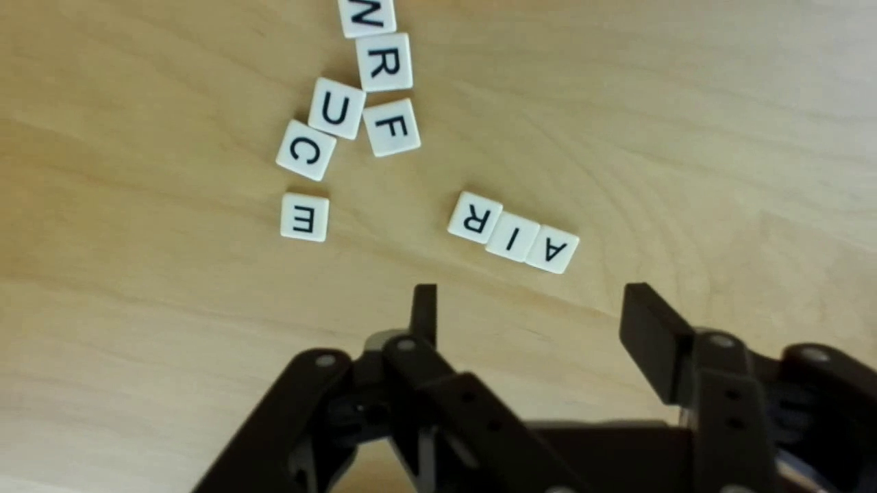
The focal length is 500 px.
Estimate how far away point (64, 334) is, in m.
0.23
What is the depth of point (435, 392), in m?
0.10
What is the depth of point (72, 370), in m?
0.24
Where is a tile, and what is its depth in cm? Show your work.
Position in the image: (391, 124)
Endpoints: (385, 104), (397, 153)
Apparent size = √((397 − 385)² + (153 − 104)²) = 50 px
Actual size ≈ 1.9 cm
Depth = focal length × actual size / apparent size = 500 × 1.9 / 50 = 19.0 cm
